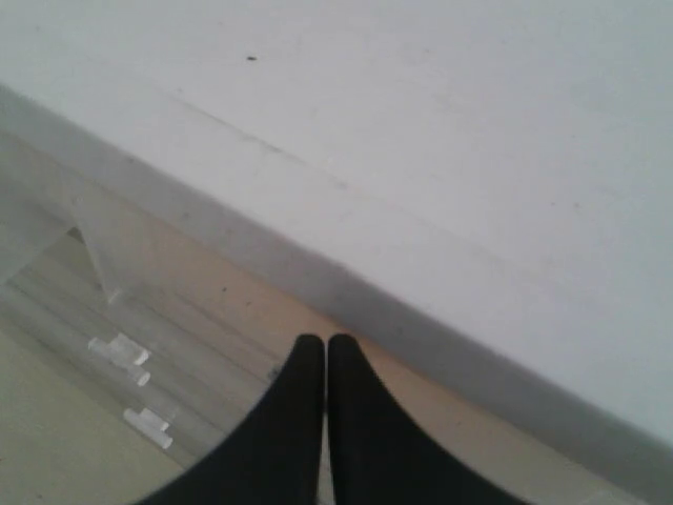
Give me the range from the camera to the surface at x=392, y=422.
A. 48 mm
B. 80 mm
B
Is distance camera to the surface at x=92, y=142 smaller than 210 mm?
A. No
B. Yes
B
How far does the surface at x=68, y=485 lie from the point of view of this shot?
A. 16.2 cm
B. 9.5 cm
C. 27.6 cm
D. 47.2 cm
C
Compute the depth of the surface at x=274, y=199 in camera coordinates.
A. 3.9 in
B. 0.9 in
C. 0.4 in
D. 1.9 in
A
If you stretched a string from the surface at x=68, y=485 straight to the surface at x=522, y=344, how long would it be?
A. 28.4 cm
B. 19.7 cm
A
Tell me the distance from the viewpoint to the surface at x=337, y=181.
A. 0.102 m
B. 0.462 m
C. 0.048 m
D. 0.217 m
A
